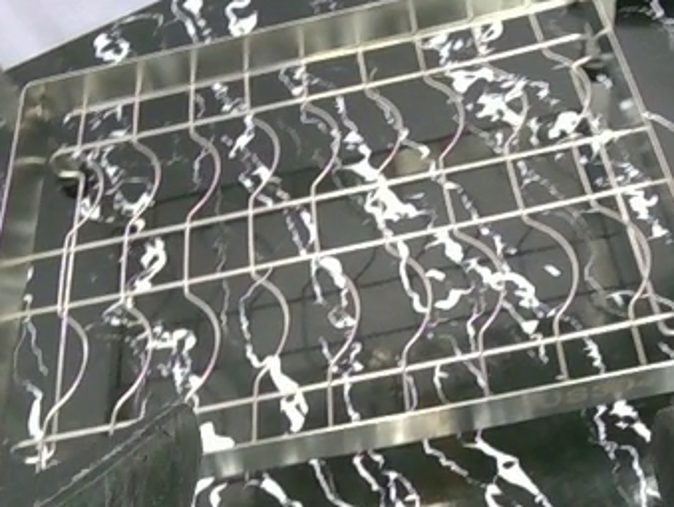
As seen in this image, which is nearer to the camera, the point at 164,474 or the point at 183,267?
the point at 164,474

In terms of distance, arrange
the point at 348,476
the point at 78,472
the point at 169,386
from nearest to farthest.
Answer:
1. the point at 78,472
2. the point at 348,476
3. the point at 169,386

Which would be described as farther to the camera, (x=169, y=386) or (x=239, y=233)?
(x=239, y=233)

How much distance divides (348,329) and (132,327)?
0.141 metres

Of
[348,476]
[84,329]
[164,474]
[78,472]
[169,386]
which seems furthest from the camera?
[84,329]

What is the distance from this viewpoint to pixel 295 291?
48.4cm

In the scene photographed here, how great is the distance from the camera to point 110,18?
0.699 meters

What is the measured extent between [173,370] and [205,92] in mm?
238

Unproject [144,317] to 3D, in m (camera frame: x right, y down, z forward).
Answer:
(-0.119, 0.041, 0.504)

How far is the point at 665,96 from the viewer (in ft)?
1.632

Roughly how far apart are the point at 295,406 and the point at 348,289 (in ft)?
0.264

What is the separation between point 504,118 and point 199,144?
21.8 centimetres

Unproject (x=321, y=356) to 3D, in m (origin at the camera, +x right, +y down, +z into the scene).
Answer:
(-0.009, 0.060, 0.453)

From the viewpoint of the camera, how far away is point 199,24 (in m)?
0.666

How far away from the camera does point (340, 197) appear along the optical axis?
20.44 inches

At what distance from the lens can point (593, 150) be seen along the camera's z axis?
0.487 m

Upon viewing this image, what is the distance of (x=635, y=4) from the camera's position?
55.3cm

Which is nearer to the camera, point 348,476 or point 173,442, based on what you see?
point 173,442

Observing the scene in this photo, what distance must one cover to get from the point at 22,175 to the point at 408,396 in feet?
1.149

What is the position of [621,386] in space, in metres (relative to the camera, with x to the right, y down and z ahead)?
(0.145, 0.068, 0.378)

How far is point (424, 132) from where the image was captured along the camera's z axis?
1.751 ft

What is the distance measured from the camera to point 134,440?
120mm

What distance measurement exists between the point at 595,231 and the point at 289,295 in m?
0.190
